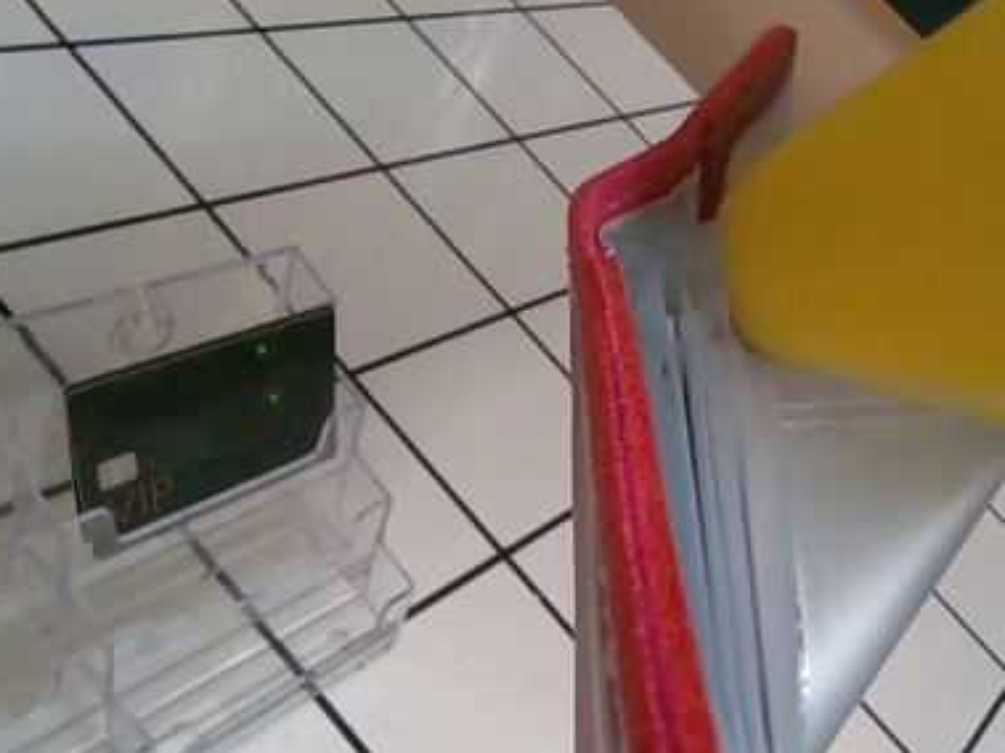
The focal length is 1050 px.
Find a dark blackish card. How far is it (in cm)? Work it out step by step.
Pixel: (178, 428)
Edge pixels: (74, 467), (332, 387)
Size in the image = sqrt((332 - 74)^2 + (467 - 387)^2) = 270 px
True size ≈ 7.8 cm
Distance from the camera = focal length * true size / size in the image = 1050 * 7.8 / 270 = 30.3 cm
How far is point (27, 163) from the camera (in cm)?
41.1
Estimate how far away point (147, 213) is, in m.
0.427
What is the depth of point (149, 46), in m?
0.482
